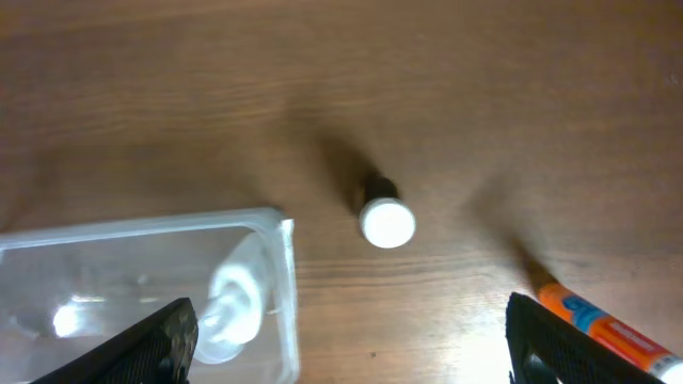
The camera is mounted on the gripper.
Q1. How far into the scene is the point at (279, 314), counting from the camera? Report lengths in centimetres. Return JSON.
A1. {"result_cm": 34.4}

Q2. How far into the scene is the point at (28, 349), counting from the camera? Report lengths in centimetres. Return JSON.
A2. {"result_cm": 35.0}

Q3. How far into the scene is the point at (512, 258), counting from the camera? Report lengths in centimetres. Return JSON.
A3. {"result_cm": 33.6}

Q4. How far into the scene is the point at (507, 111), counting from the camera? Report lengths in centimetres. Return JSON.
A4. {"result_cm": 32.0}

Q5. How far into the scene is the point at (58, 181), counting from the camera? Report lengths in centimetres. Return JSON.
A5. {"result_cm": 32.9}

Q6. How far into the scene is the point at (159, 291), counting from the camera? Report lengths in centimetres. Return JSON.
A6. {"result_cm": 34.2}

